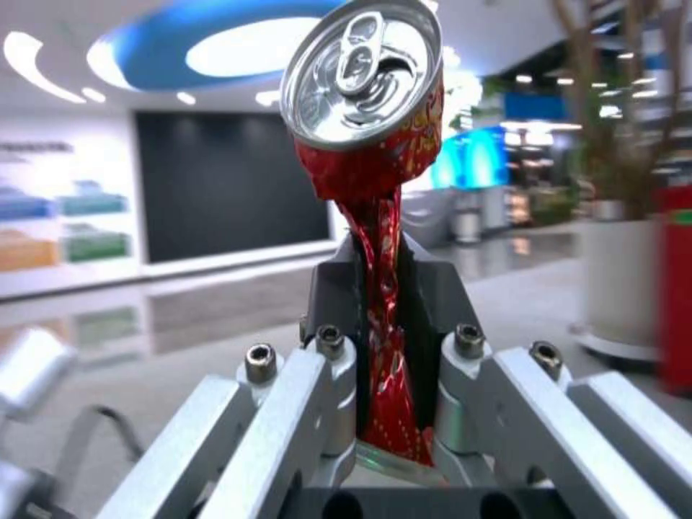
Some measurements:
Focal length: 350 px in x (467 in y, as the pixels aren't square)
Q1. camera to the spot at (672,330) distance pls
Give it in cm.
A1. Close to 119.8 cm.

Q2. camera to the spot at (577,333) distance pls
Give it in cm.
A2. Close to 166.6 cm.

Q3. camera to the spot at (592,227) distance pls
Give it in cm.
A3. Close to 141.5 cm.

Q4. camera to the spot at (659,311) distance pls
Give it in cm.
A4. Close to 129.1 cm.

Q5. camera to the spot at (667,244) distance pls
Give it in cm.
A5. Close to 120.6 cm.

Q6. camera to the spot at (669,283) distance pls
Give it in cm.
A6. Close to 120.1 cm.

